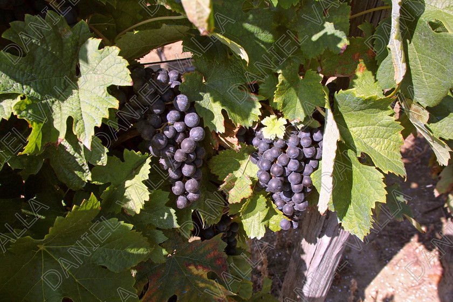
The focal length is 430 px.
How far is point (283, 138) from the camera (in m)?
0.47
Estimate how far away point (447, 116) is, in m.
0.47
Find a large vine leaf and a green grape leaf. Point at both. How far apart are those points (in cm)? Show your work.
Large vine leaf: at (355, 191), depth ≈ 46.0 cm
Green grape leaf: at (328, 161), depth ≈ 42.1 cm
Difference in the image plane ≈ 5.0 cm
Depth difference = 46.0 - 42.1 = 3.9 cm
Distance = sqrt(difference in the image plane^2 + depth difference^2) = sqrt(5.0^2 + 3.9^2) = 6.3 cm
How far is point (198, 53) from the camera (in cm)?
43.1
